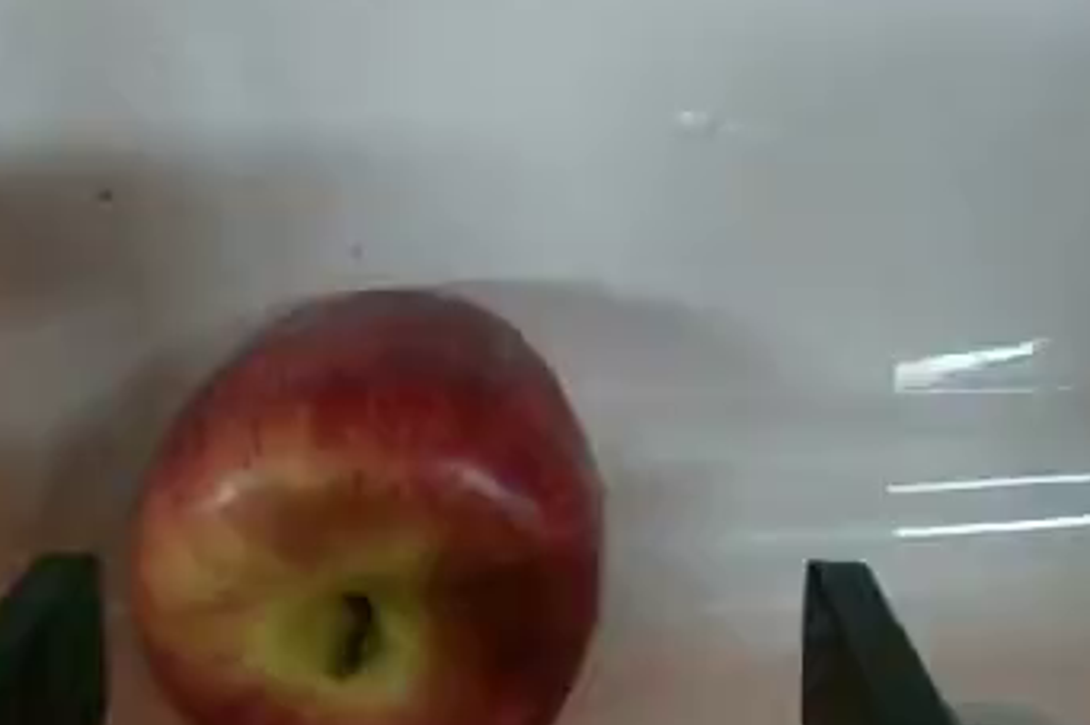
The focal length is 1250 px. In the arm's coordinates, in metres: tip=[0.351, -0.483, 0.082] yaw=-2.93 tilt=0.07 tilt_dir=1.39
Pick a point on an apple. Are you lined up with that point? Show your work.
Apple: at (369, 512)
Going straight down, the gripper lands at: (472, 520)
Error right in the image ≈ -0.015 m
Error up in the image ≈ 0.001 m
Image right, in the arm's axes = (cos(yaw), sin(yaw)) = (cos(-2.93), sin(-2.93)) = (-0.978, -0.210)
Image up, in the arm's axes = (-sin(yaw), cos(yaw)) = (0.210, -0.978)
Move = error right × image right + error up × image up = -0.015 × (-0.978, -0.210) + 0.001 × (0.210, -0.978) = (0.015, 0.002) m
Target = tip + move = (0.351, -0.483) + (0.015, 0.002) = (0.366, -0.481) m
Length of the move = √(0.015² + 0.002²) = 0.015 m
Lined up (within 0.02 m)? 0.015 < 0.02, so yes
